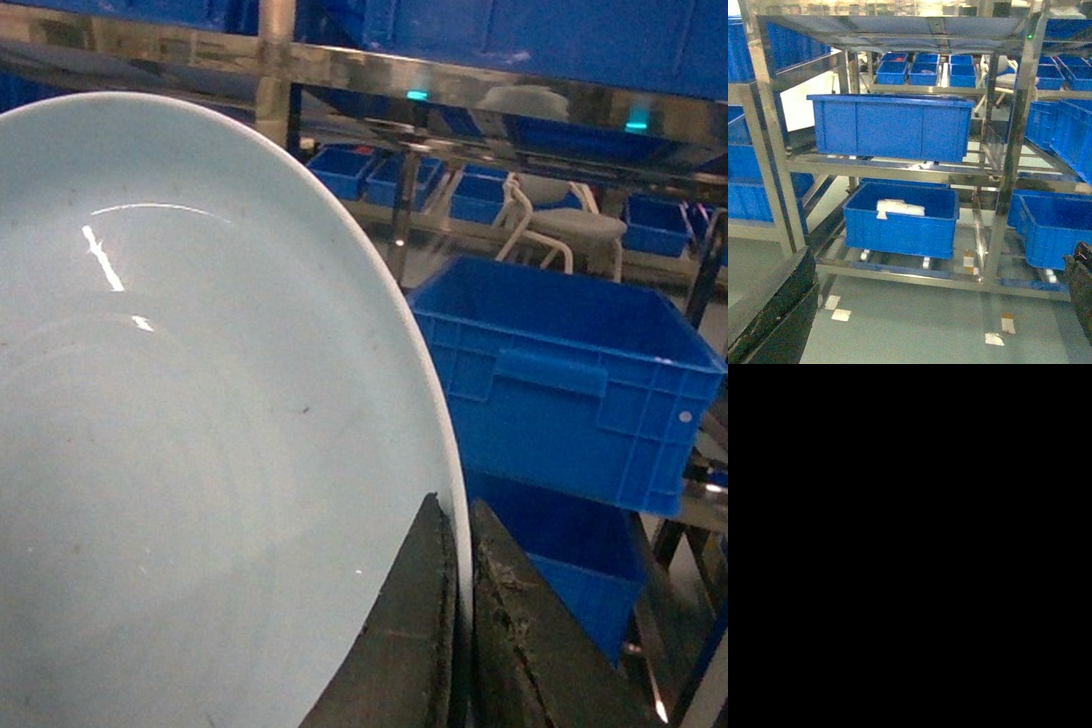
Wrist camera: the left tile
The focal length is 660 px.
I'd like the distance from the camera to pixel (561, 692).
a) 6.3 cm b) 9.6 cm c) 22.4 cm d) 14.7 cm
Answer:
a) 6.3 cm
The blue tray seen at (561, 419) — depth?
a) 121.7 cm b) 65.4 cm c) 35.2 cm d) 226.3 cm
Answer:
b) 65.4 cm
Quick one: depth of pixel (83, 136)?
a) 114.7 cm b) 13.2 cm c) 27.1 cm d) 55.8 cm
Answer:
b) 13.2 cm
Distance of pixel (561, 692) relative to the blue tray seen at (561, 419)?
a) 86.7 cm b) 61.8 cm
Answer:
b) 61.8 cm
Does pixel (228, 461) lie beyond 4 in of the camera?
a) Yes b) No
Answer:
a) Yes
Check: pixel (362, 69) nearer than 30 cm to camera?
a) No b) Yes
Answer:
a) No
